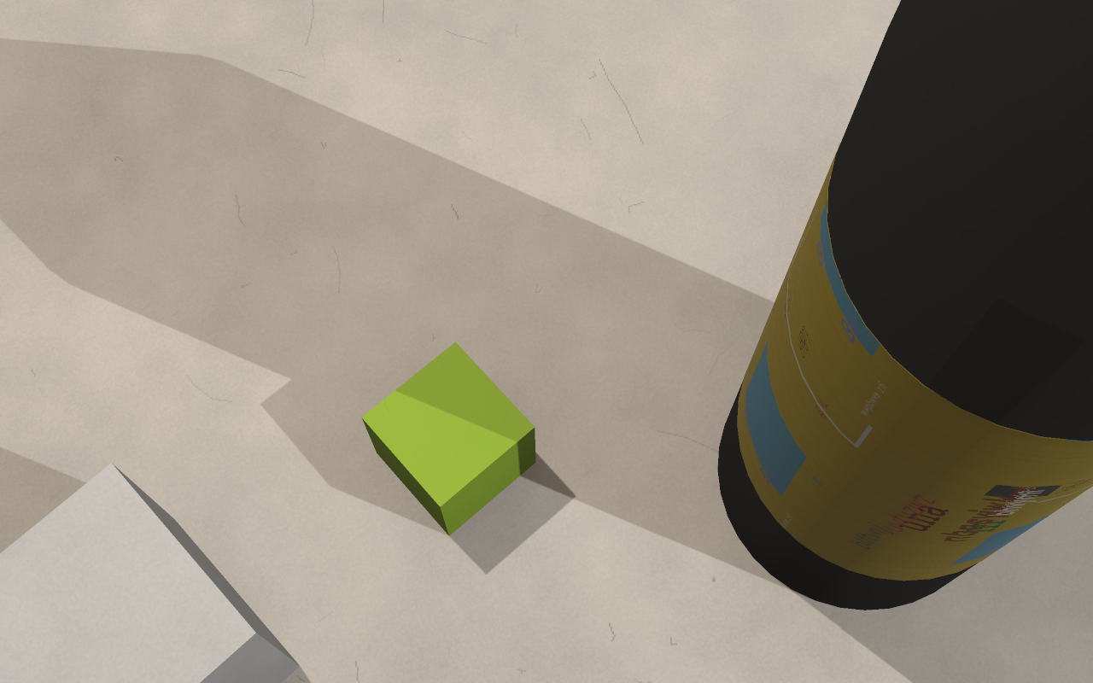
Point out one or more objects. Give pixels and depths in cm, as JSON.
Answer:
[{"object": "cube", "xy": [452, 438], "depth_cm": 32.4}]

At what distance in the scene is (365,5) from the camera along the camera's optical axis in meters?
0.412

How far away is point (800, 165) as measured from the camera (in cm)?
39.0

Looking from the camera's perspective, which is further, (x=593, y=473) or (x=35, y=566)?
(x=593, y=473)

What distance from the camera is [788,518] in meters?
0.299

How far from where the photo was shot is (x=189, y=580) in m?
0.288

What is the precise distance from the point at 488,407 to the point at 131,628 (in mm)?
100

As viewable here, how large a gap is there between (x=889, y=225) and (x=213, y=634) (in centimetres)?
17.8

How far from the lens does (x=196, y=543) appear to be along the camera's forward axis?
0.346 metres

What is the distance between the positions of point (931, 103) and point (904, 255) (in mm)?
24

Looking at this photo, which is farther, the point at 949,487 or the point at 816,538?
the point at 816,538

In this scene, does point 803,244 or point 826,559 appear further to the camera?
point 826,559

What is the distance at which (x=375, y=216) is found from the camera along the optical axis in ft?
1.258

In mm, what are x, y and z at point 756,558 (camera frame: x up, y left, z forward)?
(-59, -56, 343)

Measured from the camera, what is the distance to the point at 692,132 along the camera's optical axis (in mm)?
394

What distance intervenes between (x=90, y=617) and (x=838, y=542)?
16.9 cm

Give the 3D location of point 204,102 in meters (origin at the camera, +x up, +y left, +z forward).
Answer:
(0.075, 0.107, 0.399)

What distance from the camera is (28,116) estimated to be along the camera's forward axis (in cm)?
39.7
